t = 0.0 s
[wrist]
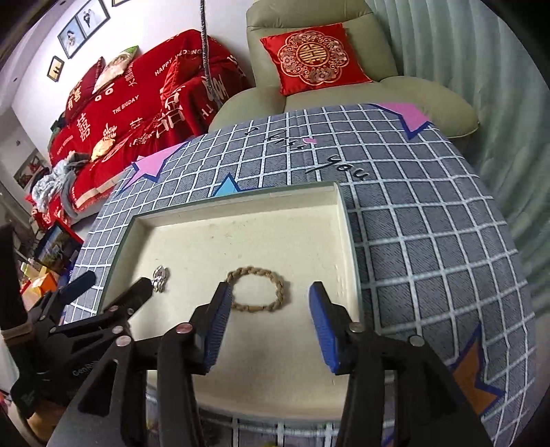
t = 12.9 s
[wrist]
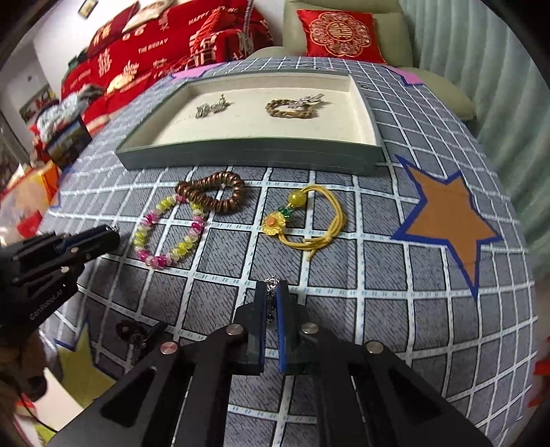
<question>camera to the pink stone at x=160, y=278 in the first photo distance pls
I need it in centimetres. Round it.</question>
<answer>23cm.</answer>
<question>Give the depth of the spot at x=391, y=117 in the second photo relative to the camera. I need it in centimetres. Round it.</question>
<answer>23cm.</answer>
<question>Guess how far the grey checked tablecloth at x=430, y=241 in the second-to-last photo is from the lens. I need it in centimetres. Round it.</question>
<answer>17cm.</answer>
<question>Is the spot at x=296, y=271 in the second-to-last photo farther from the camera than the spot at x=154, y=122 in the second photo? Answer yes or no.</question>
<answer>No.</answer>
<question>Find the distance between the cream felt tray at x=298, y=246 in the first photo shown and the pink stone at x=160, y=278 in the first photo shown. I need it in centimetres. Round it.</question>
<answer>17cm.</answer>
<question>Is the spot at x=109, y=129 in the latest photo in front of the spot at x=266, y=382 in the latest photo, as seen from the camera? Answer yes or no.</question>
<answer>No.</answer>
